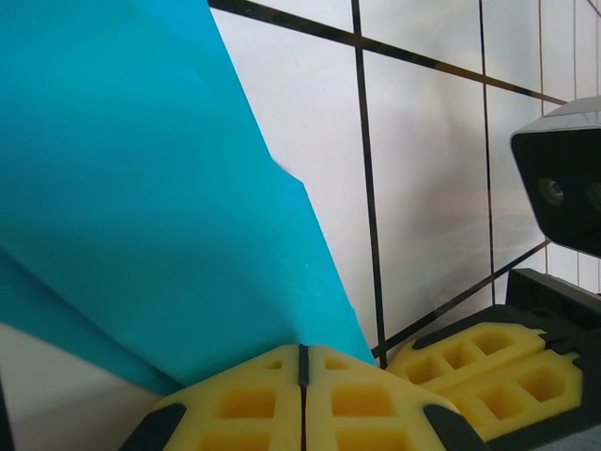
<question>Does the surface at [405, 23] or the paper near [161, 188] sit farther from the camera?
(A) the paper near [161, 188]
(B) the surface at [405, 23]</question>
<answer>(B)</answer>
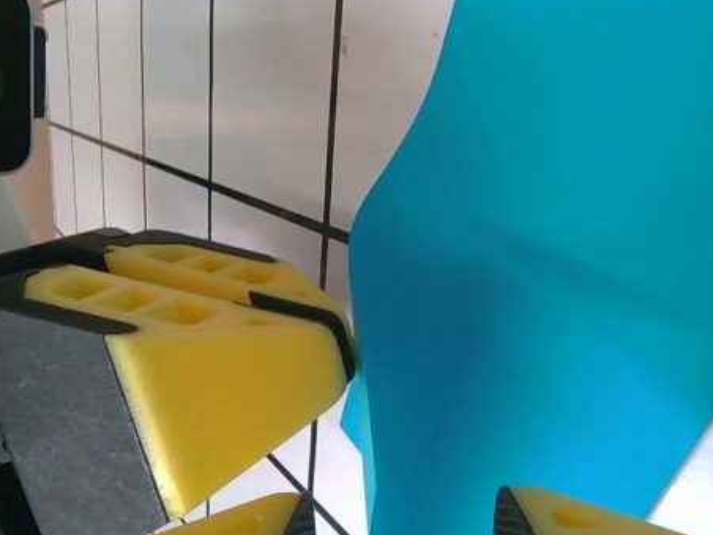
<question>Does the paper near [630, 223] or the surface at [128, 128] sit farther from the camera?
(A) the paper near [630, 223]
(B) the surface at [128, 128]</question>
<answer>(B)</answer>
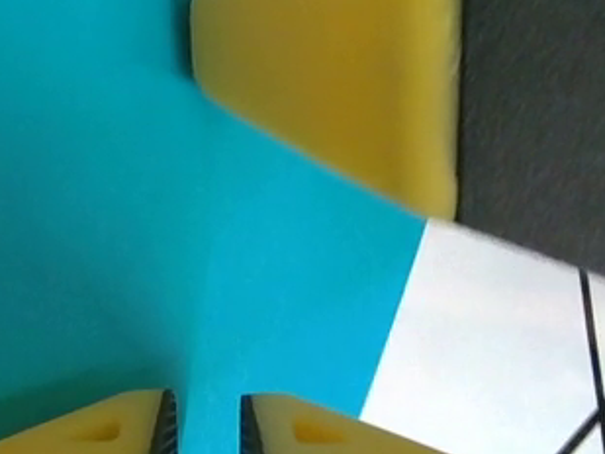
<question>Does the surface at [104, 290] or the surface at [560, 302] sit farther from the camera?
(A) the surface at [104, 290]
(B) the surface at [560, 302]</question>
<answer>(B)</answer>
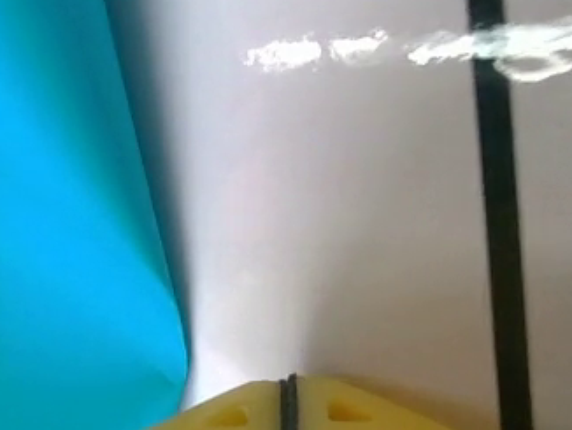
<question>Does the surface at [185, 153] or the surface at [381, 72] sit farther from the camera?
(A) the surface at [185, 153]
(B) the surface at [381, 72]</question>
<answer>(A)</answer>
